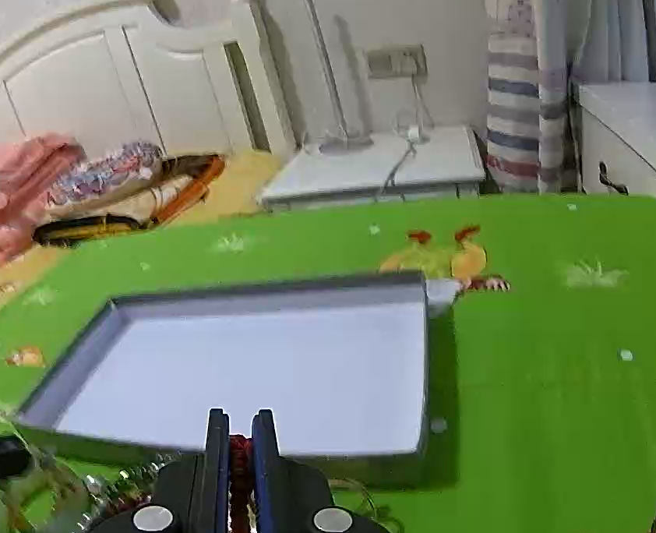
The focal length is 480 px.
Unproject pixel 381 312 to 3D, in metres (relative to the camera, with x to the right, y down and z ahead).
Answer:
(0.042, 0.035, 0.375)

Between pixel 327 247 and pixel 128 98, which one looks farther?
pixel 128 98

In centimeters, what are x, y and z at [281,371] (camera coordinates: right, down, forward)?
(-3.2, 7.5, 33.9)

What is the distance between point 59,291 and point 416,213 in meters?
0.447

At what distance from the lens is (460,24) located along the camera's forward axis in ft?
3.935

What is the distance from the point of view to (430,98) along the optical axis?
1328 mm

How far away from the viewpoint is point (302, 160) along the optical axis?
4.310ft

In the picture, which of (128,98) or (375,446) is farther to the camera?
(128,98)

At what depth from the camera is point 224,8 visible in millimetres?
1297

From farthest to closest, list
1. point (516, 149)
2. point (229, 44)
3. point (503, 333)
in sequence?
point (229, 44) > point (516, 149) > point (503, 333)

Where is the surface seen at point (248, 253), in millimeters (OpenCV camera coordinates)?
(-86, -14, 520)

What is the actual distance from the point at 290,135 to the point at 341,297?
115.1cm

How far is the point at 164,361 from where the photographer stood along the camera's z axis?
1.228 ft

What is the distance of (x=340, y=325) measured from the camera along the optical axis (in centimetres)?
37.0

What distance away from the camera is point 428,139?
1.255 meters

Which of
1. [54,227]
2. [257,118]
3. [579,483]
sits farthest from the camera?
[257,118]

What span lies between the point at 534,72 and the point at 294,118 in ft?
2.510

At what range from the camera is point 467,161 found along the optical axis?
42.47 inches

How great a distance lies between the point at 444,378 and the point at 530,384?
59 mm

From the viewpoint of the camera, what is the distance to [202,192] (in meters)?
1.266

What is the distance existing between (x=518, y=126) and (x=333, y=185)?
450 millimetres

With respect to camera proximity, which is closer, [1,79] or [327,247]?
[327,247]

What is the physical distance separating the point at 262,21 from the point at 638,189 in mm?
1141
